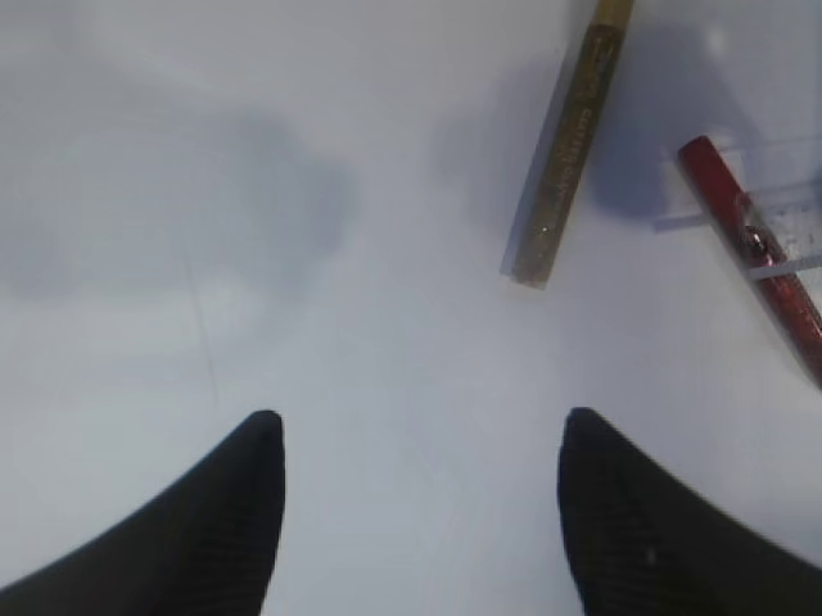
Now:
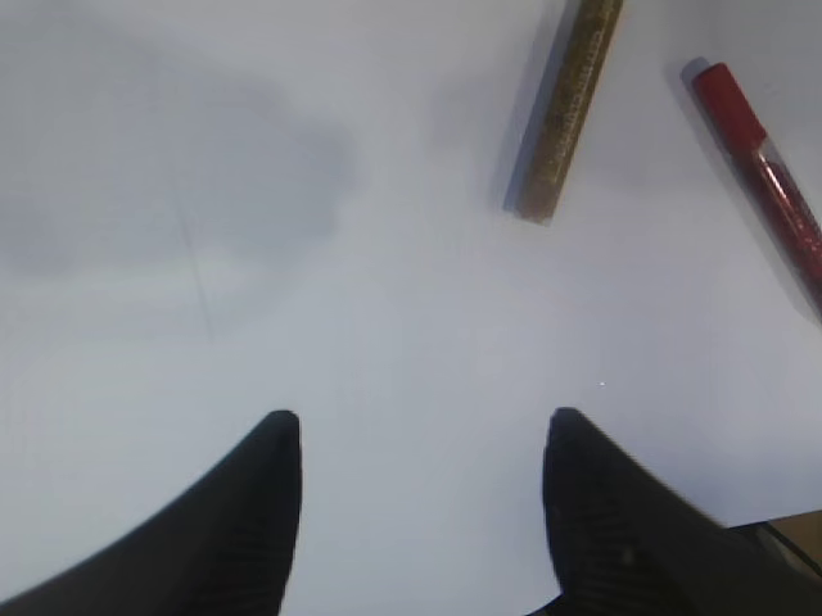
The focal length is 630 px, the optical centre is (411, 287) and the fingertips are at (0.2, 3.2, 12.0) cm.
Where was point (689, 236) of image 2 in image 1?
[681, 303]
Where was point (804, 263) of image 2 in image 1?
[793, 325]
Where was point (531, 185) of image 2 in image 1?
[526, 251]
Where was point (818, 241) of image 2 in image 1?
[805, 304]
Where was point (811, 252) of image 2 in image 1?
[798, 314]
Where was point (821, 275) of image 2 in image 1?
[809, 336]
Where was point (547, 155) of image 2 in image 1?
[541, 224]
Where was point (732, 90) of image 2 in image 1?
[716, 162]
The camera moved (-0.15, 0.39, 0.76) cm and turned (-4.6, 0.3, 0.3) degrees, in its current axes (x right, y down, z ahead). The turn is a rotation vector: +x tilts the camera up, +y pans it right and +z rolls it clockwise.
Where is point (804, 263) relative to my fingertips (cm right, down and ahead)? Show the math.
In image 1: (793, 325)
Lens distortion: small
Corrected for the turn = (793, 325) rotated by (4.6, -0.3, -0.3) degrees = (788, 272)
Parallax in x = 788 - 804 = -16 px
Pixels from centre = 788 - 411 = 377 px
Depth = (focal length · move right - pixels from centre · move ahead) / parallax = (630 · (-0.15) - 377 · 0.76) / (-16) = (-94.5 - 286.52) / (-16) = -381.02 / (-16) = 23.8 cm
Right of the camera ≈ 14.6 cm
Down from the camera ≈ -0.9 cm
From the fingertips = (right, down, depth) - fingertips = (14.6, -0.9, 23.8) - (0.2, 3.2, 12.0) = (14.4, -4.1, 11.8) cm
Between the fingers? no
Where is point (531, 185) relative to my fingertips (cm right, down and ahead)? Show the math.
In image 1: (526, 251)
Lens distortion: small
Corrected for the turn = (526, 251) rotated by (4.6, -0.3, -0.3) degrees = (523, 199)
Parallax in y = 199 - 185 = 14 px
Pixels from centre = 199 - 287 = -88 px
Depth = (focal length · move down - pixels from centre · move ahead) / parallax = (630 · 0.39 - (-88) · 0.76) / 14 = (245.7 - (-66.88)) / 14 = 312.58 / 14 = 22.3 cm
Right of the camera = (x - centre x) · depth / focal length = (531 - 411) · 22.3 / 630 = 4.2 cm
Down from the camera = (y - centre y) · depth / focal length = (185 - 287) · 22.3 / 630 = -3.6 cm
From the fingertips = (right, down, depth) - fingertips = (4.2, -3.6, 22.3) - (0.2, 3.2, 12.0) = (4.0, -6.8, 10.3) cm
Between the fingers? no
